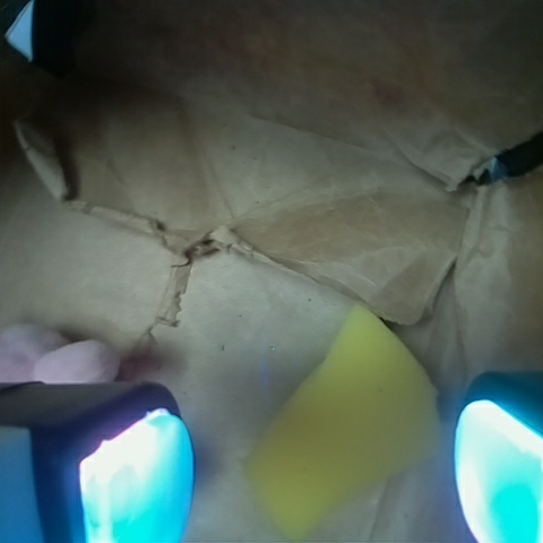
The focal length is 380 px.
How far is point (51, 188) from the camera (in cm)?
10.7
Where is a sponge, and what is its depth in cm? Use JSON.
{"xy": [345, 434], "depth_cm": 9.5}
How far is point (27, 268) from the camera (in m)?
0.125
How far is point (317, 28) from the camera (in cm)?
10.8
